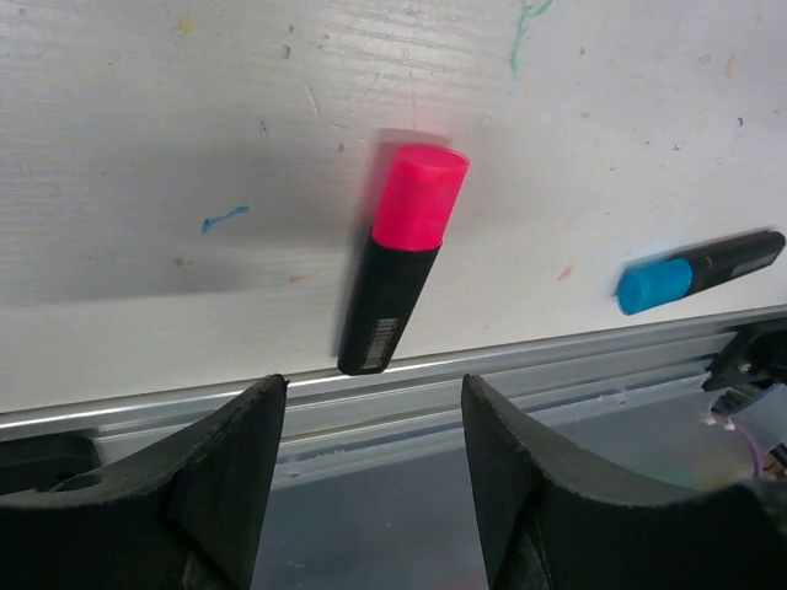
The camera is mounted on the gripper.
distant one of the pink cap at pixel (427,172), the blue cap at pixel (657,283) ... The blue cap.
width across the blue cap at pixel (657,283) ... 22 mm.
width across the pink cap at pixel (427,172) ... 24 mm.
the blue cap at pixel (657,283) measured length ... 39 mm.
